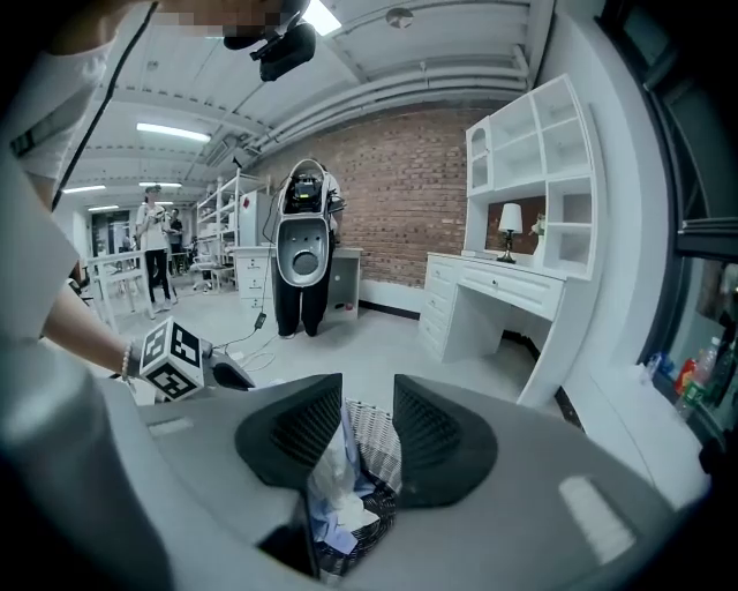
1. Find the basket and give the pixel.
(375, 444)
